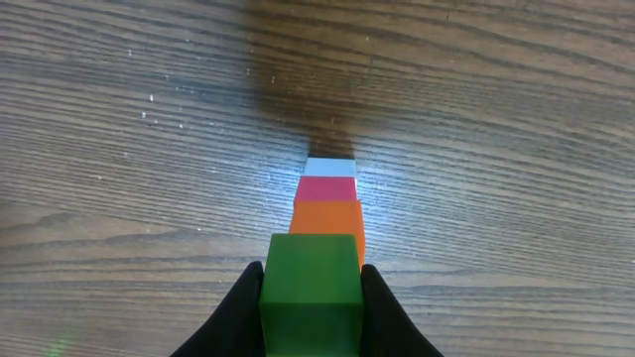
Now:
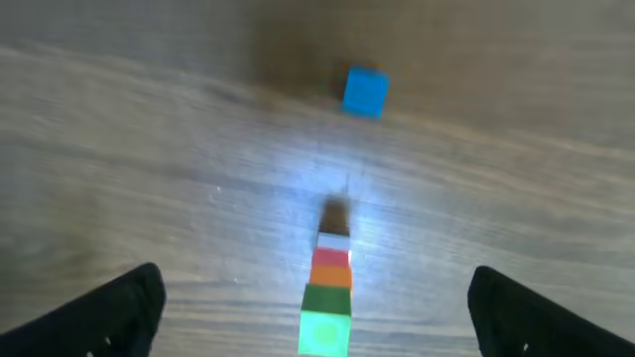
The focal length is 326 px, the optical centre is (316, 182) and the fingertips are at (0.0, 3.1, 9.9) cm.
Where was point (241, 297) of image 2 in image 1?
[210, 250]
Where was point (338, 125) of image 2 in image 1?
out of view
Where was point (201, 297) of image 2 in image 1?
[157, 253]
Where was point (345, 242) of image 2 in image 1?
[347, 165]
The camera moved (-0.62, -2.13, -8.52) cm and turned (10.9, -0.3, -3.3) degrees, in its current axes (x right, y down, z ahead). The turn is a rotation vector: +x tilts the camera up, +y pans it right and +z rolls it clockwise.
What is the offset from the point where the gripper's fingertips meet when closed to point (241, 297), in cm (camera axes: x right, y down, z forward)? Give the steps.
Match in image 1: (210, 250)
Lens distortion: small
With the camera's turn undone = (210, 250) rotated by (-10.9, 0.3, 3.3) degrees = (200, 311)
Shift in x = 200 - 241 = -41 px
Pixels from centre = 200 - 316 = -116 px
Depth = (focal length * move right - pixels from centre * move ahead) / shift = (326 * (-0.62) - (-116) * (-8.52)) / (-41) = (-202.12 - 988.32) / (-41) = -1190.44 / (-41) = 29.0 cm
Right of the camera = (x - centre x) * depth / focal length = (241 - 316) * 29.0 / 326 = -6.7 cm
Down from the camera = (y - centre y) * depth / focal length = (297 - 182) * 29.0 / 326 = 10.2 cm
Offset = (right, down, depth) - fingertips = (-6.7, 10.2, 29.0) - (0.0, 3.1, 9.9) = (-6.7, 7.1, 19.1) cm
If I closed now, would that point be between the fingertips? no
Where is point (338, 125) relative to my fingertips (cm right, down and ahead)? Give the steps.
Match in image 1: out of view, so can't triangulate
Depth by eye ≈ 24.5 cm
Right of the camera = (x - centre x) * depth / focal length = (338 - 316) * 24.5 / 326 = 1.7 cm
Down from the camera = (y - centre y) * depth / focal length = (125 - 182) * 24.5 / 326 = -4.3 cm
Offset = (right, down, depth) - fingertips = (1.7, -4.3, 24.5) - (0.0, 3.1, 9.9) = (1.7, -7.4, 14.6) cm
If I closed now, would that point be between the fingertips? no
